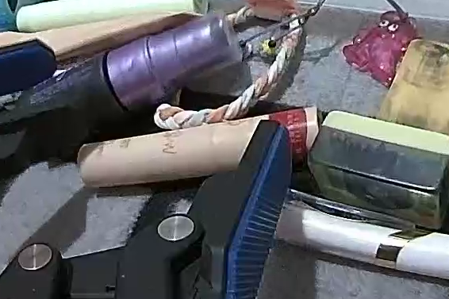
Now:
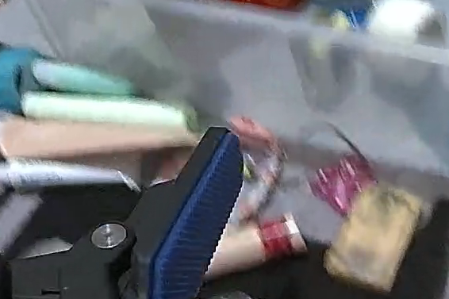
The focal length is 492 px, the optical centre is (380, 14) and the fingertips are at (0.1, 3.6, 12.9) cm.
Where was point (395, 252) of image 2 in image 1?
out of view
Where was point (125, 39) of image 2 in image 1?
out of view
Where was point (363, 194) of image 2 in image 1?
[409, 52]
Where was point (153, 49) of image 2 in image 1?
out of view
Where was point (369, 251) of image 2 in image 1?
[421, 116]
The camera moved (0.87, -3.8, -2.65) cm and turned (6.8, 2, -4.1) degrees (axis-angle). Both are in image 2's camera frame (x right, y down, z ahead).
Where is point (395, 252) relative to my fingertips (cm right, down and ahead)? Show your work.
Match in image 1: out of view, so can't triangulate
Estimated depth ≈ 15.8 cm
Right of the camera ≈ 0.5 cm
Down from the camera ≈ 8.4 cm
Offset = (right, down, depth) − fingertips = (0.5, 8.4, 15.8) − (0.1, 3.6, 12.9) = (0.4, 4.8, 2.9) cm
Between the fingers? no
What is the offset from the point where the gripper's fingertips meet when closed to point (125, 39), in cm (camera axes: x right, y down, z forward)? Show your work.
Match in image 1: out of view, so can't triangulate
Estimated depth ≈ 20.2 cm
Right of the camera ≈ -11.6 cm
Down from the camera ≈ 1.1 cm
Offset = (right, down, depth) − fingertips = (-11.6, 1.1, 20.2) − (0.1, 3.6, 12.9) = (-11.7, -2.5, 7.3) cm
Between the fingers? no
